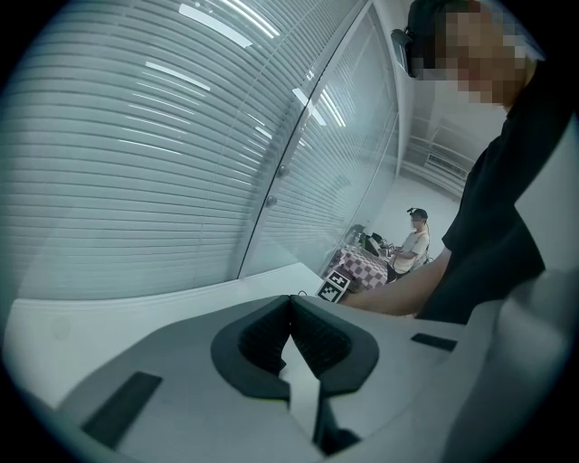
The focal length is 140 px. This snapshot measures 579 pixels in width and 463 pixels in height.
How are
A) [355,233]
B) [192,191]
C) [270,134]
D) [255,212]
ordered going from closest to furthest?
[192,191] → [270,134] → [255,212] → [355,233]

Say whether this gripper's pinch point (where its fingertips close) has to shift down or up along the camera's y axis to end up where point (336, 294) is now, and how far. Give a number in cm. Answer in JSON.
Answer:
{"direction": "down", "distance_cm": 12.1}

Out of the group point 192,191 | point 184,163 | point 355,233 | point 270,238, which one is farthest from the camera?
point 355,233

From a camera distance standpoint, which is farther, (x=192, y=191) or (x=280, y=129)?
(x=280, y=129)

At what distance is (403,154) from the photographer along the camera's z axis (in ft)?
8.110

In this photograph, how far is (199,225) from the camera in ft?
1.161

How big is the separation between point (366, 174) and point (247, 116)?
1223mm

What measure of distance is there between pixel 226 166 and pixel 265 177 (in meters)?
0.137

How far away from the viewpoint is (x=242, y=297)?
528 millimetres

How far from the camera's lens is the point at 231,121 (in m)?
0.269

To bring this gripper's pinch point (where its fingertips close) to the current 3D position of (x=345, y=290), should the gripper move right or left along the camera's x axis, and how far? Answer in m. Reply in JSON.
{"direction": "right", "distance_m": 0.145}

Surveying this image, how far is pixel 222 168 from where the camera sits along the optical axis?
322 millimetres

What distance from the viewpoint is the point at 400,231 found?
309.3 centimetres

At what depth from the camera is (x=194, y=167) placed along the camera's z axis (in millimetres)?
271

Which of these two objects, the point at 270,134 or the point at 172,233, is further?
the point at 270,134

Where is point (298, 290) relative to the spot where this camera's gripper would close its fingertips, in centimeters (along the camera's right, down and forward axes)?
(4.3, 28.2, 62.9)

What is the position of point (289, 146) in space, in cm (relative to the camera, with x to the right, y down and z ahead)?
(0.0, -29.3, 42.6)

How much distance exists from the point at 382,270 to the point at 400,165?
9.096 feet

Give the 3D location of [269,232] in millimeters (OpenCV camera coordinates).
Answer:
(-91, 5, 587)

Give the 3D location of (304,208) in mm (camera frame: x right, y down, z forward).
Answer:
(74, -120, 692)

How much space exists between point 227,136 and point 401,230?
165.92 inches

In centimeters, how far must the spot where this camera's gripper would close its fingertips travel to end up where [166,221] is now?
37.2

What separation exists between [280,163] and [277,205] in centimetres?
16.6

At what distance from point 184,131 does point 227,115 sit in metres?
0.110

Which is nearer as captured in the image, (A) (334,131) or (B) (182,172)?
(B) (182,172)

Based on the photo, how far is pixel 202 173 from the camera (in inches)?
11.49

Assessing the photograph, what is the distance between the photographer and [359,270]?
165.4cm
